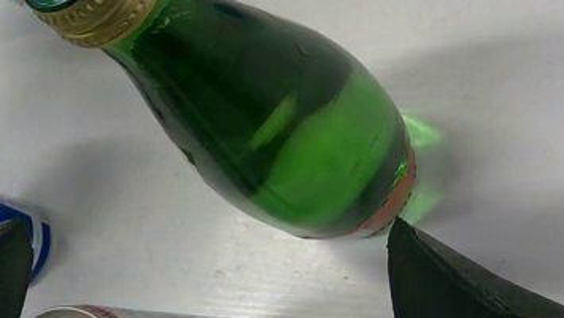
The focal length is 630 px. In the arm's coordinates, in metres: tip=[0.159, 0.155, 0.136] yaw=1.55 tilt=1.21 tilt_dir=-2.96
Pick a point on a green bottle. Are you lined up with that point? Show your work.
Green bottle: pixel (277, 116)
Where the gripper would land if lowered vertically: (372, 286)
Offset right in the image ≈ 0.011 m, after correcting for the viewing angle (in raw pixels, the point is left of the landing spot)
Offset up in the image ≈ 0.035 m
Image right, in the arm's axes = (cos(yaw), sin(yaw)) = (cos(1.55), sin(1.55)) = (0.021, 1.000)
Image up, in the arm's axes = (-sin(yaw), cos(yaw)) = (-1.000, 0.021)
Move = offset right × image right + offset up × image up = 0.011 × (0.021, 1.000) + 0.035 × (-1.000, 0.021) = (-0.035, 0.012) m
Goal = tip + move = (0.159, 0.155) + (-0.035, 0.012) = (0.124, 0.167) m
Length of the move = √((-0.035)² + 0.012²) = 0.037 m
Lined up (within 0.02 m)? 0.037 ≥ 0.02, so no
